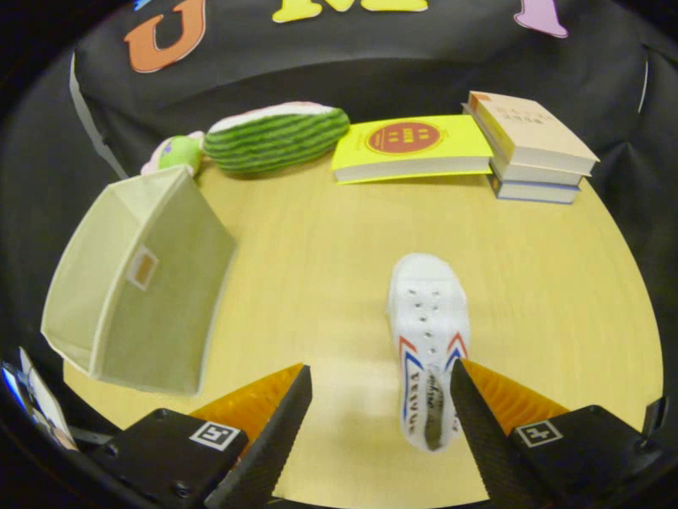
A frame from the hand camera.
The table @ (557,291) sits 27 centimetres from the camera.
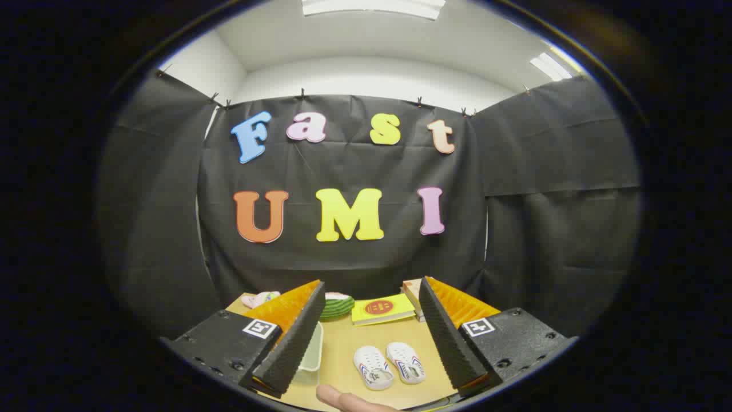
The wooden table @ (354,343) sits 51 centimetres from the camera.
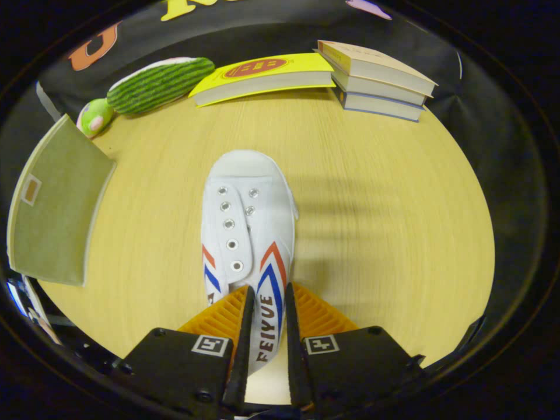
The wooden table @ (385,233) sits 18 centimetres from the camera.
